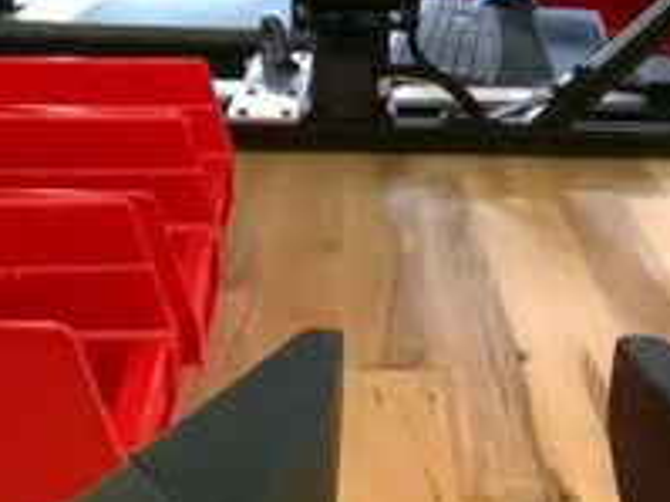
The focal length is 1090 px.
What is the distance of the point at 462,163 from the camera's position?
2.402ft

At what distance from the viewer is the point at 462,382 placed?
470 mm

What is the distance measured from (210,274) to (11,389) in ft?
0.601

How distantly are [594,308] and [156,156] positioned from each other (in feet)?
0.734

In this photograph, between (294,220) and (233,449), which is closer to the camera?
(233,449)

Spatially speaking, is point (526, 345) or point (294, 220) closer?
point (526, 345)

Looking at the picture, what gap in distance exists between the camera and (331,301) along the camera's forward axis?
541 mm

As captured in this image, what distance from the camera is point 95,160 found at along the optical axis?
0.480m

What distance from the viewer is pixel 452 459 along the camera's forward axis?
1.371 feet

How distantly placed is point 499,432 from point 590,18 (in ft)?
4.006

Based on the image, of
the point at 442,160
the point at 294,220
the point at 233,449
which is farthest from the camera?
the point at 442,160

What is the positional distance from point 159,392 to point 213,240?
0.395 ft

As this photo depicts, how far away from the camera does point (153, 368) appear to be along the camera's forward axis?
0.378m

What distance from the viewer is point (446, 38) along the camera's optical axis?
4.374ft

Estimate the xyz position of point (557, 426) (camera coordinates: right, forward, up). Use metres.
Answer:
(0.090, 0.440, -0.070)

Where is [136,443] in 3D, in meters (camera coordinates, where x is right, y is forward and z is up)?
(-0.061, 0.343, -0.059)

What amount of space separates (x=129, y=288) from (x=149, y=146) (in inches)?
4.23

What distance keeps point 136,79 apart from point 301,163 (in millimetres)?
192

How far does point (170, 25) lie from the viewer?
44.49 inches

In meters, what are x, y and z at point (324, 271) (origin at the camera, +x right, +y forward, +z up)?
(-0.005, 0.575, -0.010)

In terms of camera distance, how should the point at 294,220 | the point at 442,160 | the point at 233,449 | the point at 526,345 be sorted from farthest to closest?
the point at 442,160 → the point at 294,220 → the point at 526,345 → the point at 233,449

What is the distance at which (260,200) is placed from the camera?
26.31 inches

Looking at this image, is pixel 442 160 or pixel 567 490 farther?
pixel 442 160
